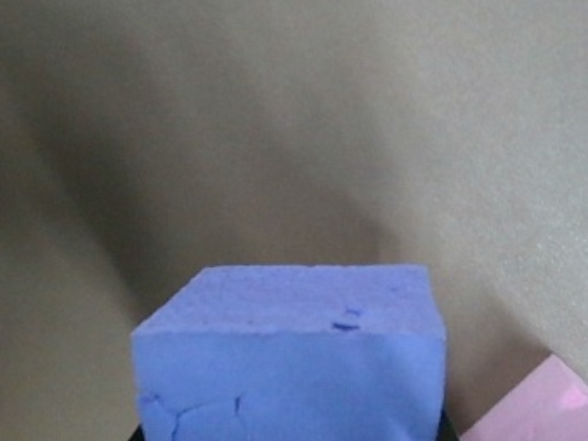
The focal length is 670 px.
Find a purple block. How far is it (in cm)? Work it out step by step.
Pixel: (294, 382)
Edges: (143, 424), (436, 424)
Size in the image = 436 - 143 = 293 px
Actual size ~ 5.3 cm
Distance from the camera = focal length * actual size / size in the image = 670 * 5.3 / 293 = 12.1 cm
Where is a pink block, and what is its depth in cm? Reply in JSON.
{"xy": [552, 422], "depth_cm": 17.5}
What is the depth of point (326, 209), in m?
0.204
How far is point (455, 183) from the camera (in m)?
0.200
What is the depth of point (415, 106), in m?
0.199
